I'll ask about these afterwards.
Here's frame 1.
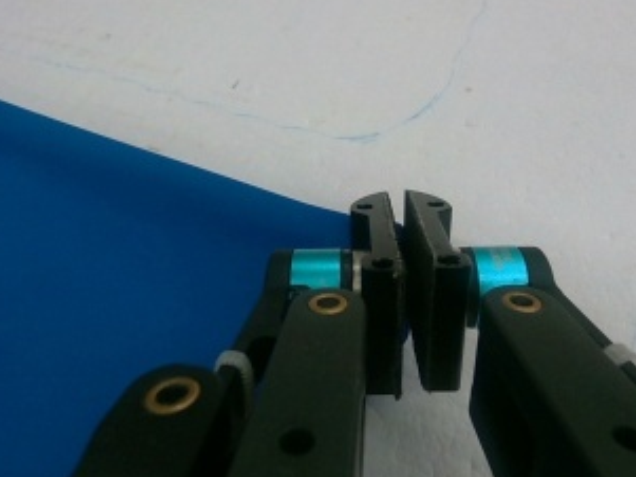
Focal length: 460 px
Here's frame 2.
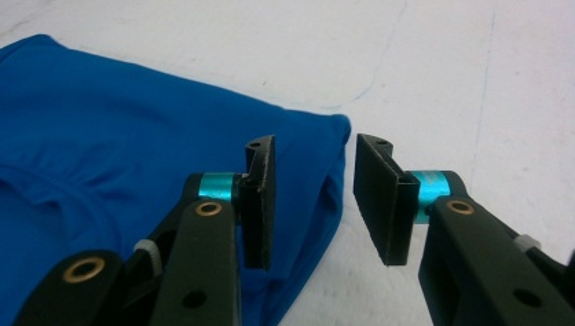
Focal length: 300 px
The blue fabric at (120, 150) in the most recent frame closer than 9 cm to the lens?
No.
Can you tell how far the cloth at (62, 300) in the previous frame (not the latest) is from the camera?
~13.6 cm.
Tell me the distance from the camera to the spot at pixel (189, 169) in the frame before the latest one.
~15.6 cm.
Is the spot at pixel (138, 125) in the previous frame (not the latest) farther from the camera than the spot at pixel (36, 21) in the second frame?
No.
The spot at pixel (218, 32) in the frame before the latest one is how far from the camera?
~19.8 cm.
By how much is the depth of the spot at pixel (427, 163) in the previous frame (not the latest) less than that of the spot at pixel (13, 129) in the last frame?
8.3 cm.
